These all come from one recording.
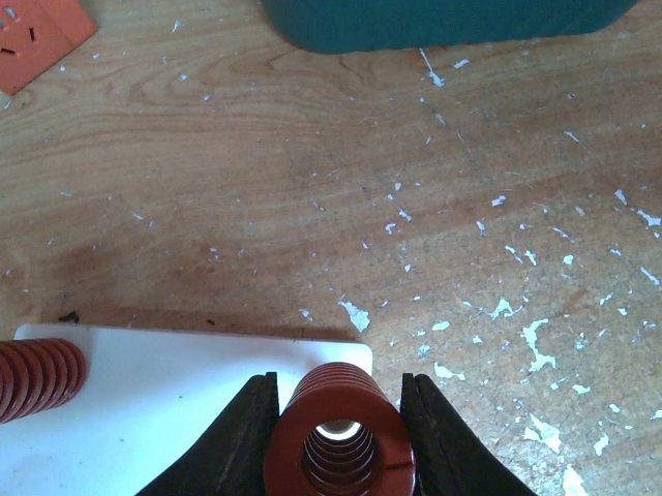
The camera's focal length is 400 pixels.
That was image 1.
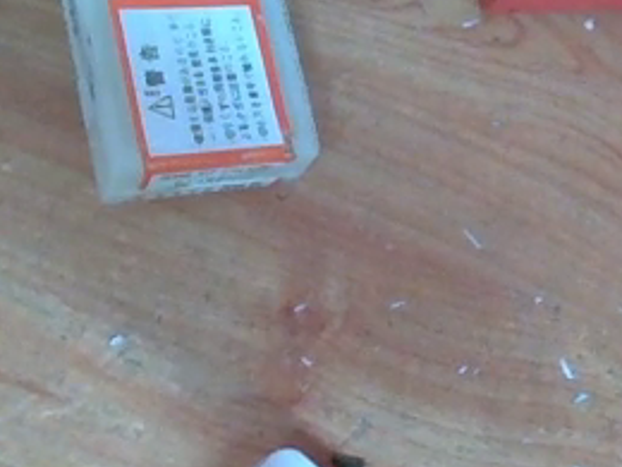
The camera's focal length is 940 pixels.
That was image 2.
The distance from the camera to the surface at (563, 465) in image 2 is 21 cm.
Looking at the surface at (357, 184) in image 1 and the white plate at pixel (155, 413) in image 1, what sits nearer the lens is the white plate at pixel (155, 413) in image 1.
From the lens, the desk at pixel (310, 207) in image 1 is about 21 cm away.
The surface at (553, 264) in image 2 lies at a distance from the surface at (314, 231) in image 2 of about 6 cm.
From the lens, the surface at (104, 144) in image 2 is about 20 cm away.
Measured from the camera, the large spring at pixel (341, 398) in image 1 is 8 cm away.
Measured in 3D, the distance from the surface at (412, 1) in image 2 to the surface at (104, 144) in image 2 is 9 cm.
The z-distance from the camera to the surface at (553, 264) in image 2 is 23 cm.
